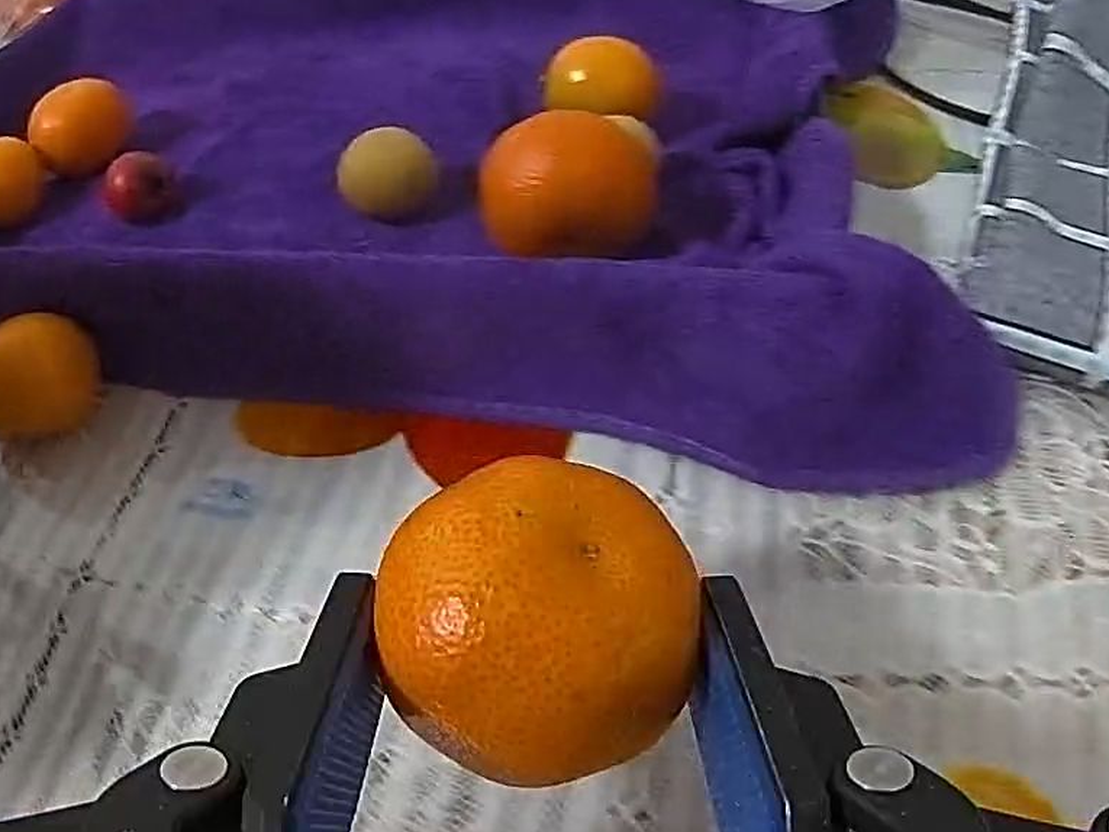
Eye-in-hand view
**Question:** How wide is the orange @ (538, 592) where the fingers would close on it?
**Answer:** 3.9 centimeters

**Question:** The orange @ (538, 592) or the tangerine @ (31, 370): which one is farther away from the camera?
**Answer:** the tangerine

